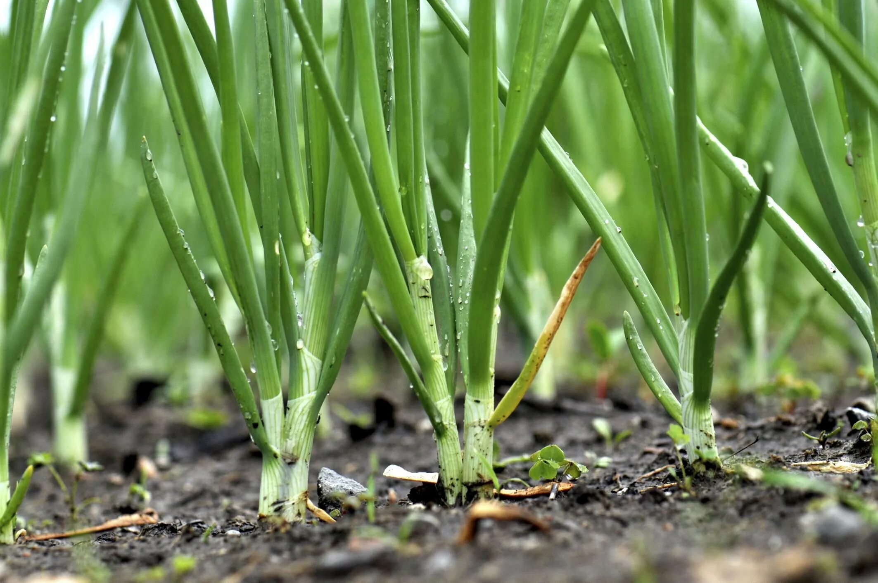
From this vantage point, how far off is the clover-like seedling at <554, 464>? 34.6 centimeters.
What is the direct line distance between the clover-like seedling at <554, 464> and the pale green stem at <435, 378>? 5.1 centimeters.
Report the depth value at the spot at pixel <273, 169>. 33.4 centimeters.
Range to the pale green stem at <435, 378>? 33.3 centimeters.
distance the spot at pixel <273, 169> and the spot at pixel <689, 240> 13.2 centimeters.
